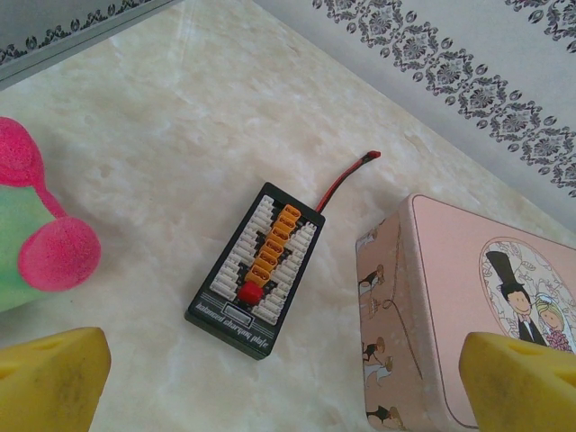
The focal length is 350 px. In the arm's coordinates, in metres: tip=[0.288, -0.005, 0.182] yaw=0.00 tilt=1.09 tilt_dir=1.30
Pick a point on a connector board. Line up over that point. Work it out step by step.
Connector board: pixel (240, 303)
Going straight down, the gripper lands at: (169, 399)
Gap right in the image ≈ 0.038 m
Gap up in the image ≈ 0.065 m
Image right, in the arm's axes = (cos(yaw), sin(yaw)) = (cos(0.00), sin(0.00)) = (1.000, 0.000)
Image up, in the arm's axes = (-sin(yaw), cos(yaw)) = (0.000, 1.000)
Move = gap right × image right + gap up × image up = 0.038 × (1.000, 0.000) + 0.065 × (0.000, 1.000) = (0.038, 0.065) m
New position = tip + move = (0.288, -0.005) + (0.038, 0.065) = (0.326, 0.060) m
Distance to move = √(0.038² + 0.065²) = 0.075 m
Already lined up (within 0.02 m)? 0.075 ≥ 0.02, so no
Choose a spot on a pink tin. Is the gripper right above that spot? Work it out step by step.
Pink tin: pixel (446, 274)
Going straight down, the gripper lands at: (169, 399)
Gap right in the image ≈ 0.175 m
Gap up in the image ≈ 0.086 m
Image right, in the arm's axes = (cos(yaw), sin(yaw)) = (cos(0.00), sin(0.00)) = (1.000, 0.000)
Image up, in the arm's axes = (-sin(yaw), cos(yaw)) = (0.000, 1.000)
Move = gap right × image right + gap up × image up = 0.175 × (1.000, 0.000) + 0.086 × (0.000, 1.000) = (0.175, 0.086) m
New position = tip + move = (0.288, -0.005) + (0.175, 0.086) = (0.463, 0.081) m
Distance to move = √(0.175² + 0.086²) = 0.195 m
Lined up (within 0.02 m)? 0.195 ≥ 0.02, so no
